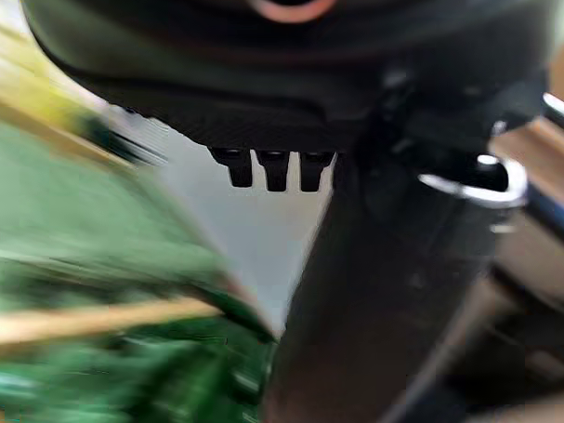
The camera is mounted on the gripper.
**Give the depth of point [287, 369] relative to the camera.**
That's 7.8 centimeters.

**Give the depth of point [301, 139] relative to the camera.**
That's 6.9 centimeters.

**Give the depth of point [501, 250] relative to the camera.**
That's 29.9 centimeters.

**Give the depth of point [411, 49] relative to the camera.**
That's 4.2 centimeters.

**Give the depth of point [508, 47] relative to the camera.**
That's 4.1 centimeters.

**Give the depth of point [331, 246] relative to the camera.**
That's 6.1 centimeters.

